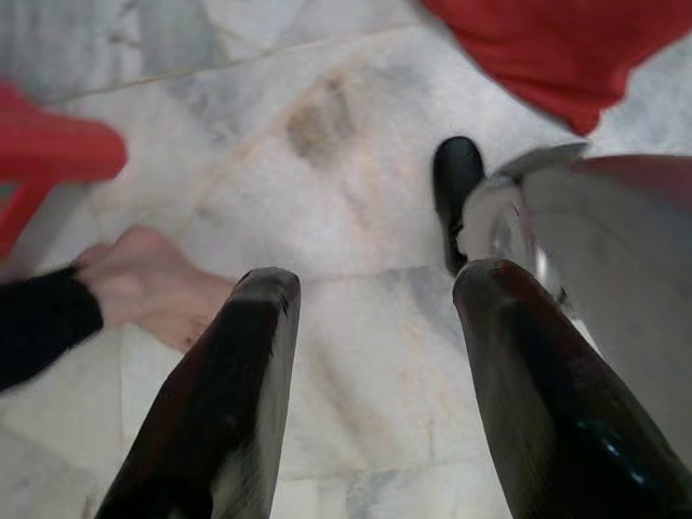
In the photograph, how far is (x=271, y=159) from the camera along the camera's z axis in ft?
2.016

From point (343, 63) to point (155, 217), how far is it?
34.8 cm

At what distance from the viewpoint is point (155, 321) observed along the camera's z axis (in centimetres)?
63.6

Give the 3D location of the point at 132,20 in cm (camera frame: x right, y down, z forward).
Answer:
(-29.5, -32.8, 59.2)

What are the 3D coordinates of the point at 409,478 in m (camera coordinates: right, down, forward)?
(0.095, 0.344, 0.691)

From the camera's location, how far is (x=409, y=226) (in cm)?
61.6

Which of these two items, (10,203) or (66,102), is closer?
(10,203)

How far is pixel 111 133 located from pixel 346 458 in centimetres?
59.6

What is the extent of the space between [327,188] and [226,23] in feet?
0.845

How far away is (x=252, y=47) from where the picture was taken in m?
0.587

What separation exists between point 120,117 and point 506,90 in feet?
1.748

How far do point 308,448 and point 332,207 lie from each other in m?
0.382

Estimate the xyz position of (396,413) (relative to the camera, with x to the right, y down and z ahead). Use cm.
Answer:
(7.2, 23.4, 67.1)

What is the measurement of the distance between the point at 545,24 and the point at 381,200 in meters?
0.279

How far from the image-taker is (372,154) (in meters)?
0.601

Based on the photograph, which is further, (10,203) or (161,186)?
(161,186)

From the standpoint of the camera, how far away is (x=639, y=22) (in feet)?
1.377

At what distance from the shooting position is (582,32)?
0.455 m

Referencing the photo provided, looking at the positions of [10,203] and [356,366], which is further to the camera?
[356,366]

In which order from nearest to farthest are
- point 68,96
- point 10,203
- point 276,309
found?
point 276,309 < point 10,203 < point 68,96

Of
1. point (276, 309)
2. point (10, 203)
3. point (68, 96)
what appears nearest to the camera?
point (276, 309)

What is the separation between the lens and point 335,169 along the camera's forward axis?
23.98 inches

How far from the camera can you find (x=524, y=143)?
0.583 meters
